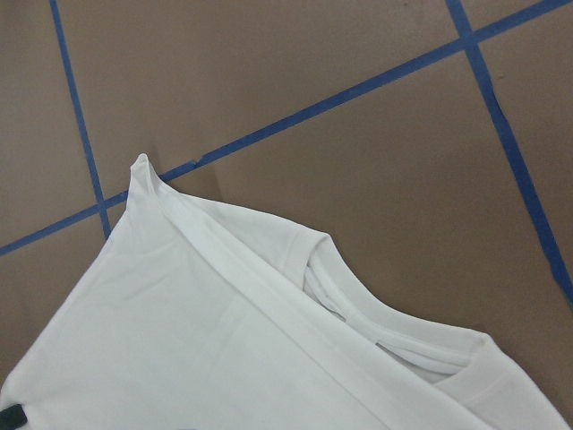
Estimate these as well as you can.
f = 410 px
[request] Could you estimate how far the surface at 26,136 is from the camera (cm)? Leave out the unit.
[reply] 49.9
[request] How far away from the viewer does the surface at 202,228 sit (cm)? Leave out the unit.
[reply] 39.7
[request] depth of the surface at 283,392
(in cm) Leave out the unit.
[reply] 36.1
